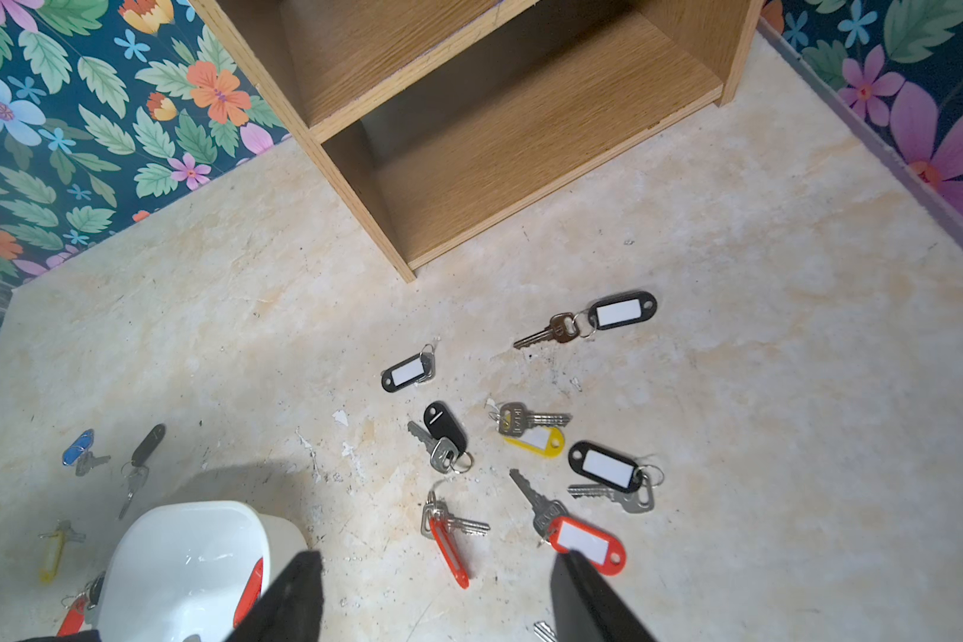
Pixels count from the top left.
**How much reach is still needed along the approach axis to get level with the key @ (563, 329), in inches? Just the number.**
9.1

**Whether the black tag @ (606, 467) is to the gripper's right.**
Yes

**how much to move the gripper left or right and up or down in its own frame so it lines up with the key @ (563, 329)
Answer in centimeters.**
right 10.9 / down 4.3

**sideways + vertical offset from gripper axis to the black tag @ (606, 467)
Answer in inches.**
right 4.8 / down 4.0

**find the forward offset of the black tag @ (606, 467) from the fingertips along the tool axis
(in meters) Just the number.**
0.148

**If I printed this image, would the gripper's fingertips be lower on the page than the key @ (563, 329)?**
Yes

